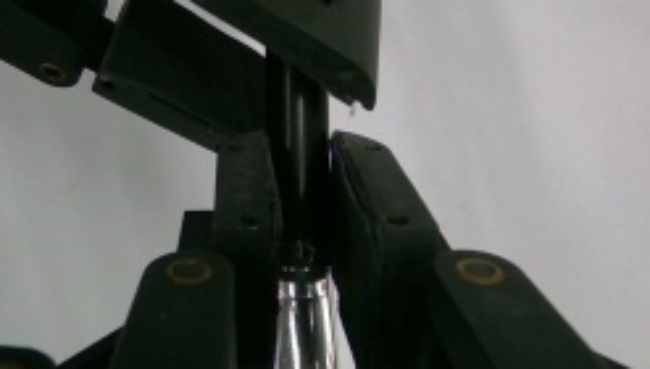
Which is at a greater distance from the camera, pixel [75, 19] or pixel [117, 256]?
Pixel [117, 256].

What distance separates pixel [85, 307] from pixel [96, 101]?
7.3 cm.

Out of pixel [96, 101] and pixel [377, 170], which one is the farther away?
Pixel [96, 101].

